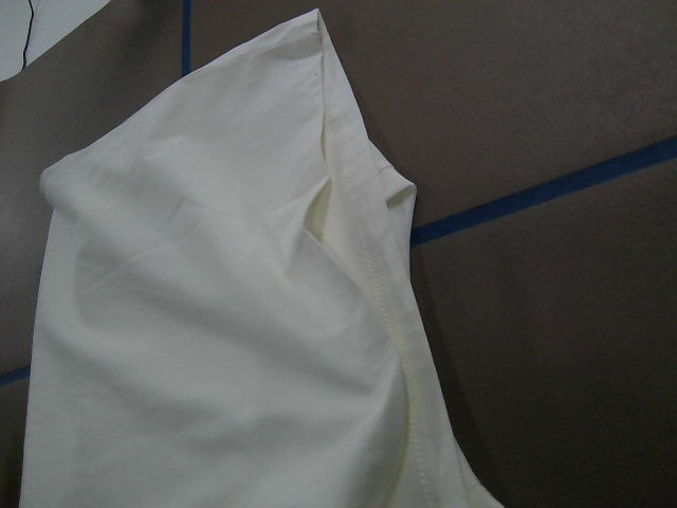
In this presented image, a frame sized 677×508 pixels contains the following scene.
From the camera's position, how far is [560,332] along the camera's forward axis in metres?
0.22

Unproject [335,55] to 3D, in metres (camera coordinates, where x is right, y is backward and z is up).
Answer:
(-0.003, -0.344, 0.138)

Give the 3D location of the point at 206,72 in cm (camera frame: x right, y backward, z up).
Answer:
(-10.3, -37.8, 13.9)

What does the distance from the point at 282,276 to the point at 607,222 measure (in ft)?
0.57

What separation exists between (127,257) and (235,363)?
0.14m

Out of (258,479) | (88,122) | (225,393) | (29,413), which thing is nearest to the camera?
(258,479)

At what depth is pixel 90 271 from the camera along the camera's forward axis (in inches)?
15.31

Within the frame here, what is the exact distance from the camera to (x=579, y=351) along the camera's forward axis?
0.692 ft

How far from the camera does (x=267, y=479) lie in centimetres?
25.1

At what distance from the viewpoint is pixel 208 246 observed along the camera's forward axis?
33.1 cm

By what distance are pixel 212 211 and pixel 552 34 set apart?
23.8 centimetres

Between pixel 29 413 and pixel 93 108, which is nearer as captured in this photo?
pixel 29 413

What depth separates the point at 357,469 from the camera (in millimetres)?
235

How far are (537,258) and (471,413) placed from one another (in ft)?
0.26

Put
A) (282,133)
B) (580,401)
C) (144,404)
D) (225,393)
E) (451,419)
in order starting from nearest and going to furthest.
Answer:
(580,401)
(451,419)
(225,393)
(144,404)
(282,133)

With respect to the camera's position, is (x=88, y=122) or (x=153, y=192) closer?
(x=153, y=192)

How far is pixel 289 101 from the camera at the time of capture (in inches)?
13.81

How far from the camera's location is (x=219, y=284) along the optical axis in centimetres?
31.3

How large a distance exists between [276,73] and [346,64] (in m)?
0.06

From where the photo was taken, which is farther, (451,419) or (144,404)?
(144,404)

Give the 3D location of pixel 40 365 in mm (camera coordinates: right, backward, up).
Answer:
(-234, -381, -89)

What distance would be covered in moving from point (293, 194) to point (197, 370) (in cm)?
12.6

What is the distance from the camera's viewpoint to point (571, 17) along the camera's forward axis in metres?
0.26
